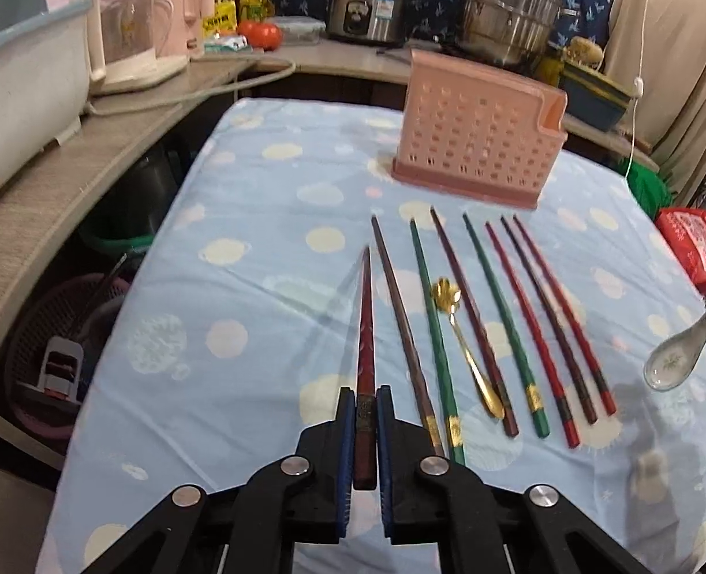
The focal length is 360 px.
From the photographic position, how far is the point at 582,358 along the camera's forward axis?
25.3 cm

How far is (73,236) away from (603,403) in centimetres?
83.5

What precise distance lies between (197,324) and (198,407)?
0.217ft

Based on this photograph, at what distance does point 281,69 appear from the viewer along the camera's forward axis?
25.36 inches

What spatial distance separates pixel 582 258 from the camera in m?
0.344

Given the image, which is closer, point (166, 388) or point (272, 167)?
point (166, 388)

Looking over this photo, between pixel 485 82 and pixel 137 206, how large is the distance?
22.23 inches

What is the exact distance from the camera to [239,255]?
0.959 ft

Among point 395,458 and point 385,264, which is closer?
point 395,458

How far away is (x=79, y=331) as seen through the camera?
0.459 meters

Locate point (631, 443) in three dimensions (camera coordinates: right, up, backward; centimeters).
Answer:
(22.3, -12.2, -19.9)

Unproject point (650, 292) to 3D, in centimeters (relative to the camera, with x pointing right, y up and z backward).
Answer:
(36.5, -0.1, -32.4)

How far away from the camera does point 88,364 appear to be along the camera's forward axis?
44.6cm

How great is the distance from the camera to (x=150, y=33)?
42.8cm

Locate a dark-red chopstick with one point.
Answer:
(365,334)

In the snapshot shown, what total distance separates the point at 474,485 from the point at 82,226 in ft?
2.373

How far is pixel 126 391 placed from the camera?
19.9cm

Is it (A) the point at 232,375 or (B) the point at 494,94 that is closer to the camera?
(A) the point at 232,375
